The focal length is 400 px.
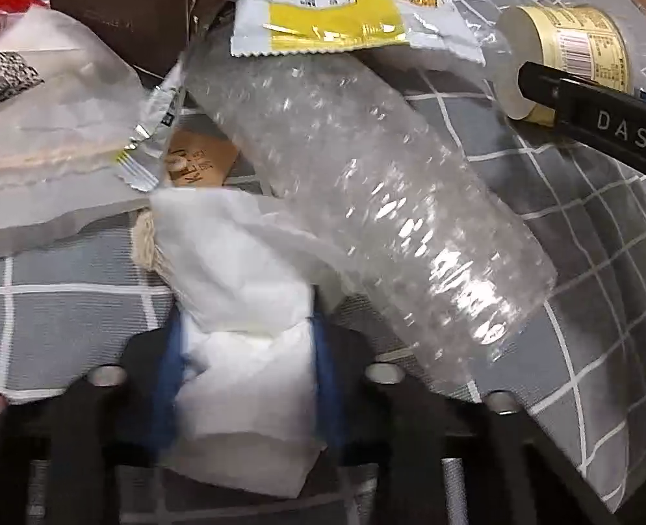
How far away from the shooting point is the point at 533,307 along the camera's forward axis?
0.091m

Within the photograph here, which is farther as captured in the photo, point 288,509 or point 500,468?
point 288,509

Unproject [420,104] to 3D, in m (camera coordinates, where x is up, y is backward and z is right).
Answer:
(0.075, -0.182, 0.050)

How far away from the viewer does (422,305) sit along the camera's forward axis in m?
0.096

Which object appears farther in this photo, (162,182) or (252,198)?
(162,182)

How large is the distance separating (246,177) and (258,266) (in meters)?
0.052

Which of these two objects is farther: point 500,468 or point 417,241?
point 417,241

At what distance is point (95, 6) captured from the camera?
0.115 metres

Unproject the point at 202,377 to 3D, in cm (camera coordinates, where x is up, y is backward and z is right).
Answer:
(-2.9, -9.3, -2.9)

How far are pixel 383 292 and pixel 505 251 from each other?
0.111ft

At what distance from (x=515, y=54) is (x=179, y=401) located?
218mm

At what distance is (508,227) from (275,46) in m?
0.086

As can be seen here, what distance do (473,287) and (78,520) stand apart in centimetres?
9.3

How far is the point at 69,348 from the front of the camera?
0.327 ft

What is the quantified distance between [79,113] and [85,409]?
10.3 centimetres

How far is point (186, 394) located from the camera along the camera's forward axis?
3.54 inches

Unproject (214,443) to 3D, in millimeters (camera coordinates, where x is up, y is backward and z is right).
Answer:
(-44, -87, -24)

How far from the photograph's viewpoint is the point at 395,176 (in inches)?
4.00

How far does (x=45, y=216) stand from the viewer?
0.102 m

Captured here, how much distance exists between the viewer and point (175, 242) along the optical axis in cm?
9.9

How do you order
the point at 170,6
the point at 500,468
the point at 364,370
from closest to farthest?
the point at 500,468, the point at 364,370, the point at 170,6

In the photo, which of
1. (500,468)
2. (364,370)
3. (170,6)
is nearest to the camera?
(500,468)

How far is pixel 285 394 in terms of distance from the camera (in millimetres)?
93
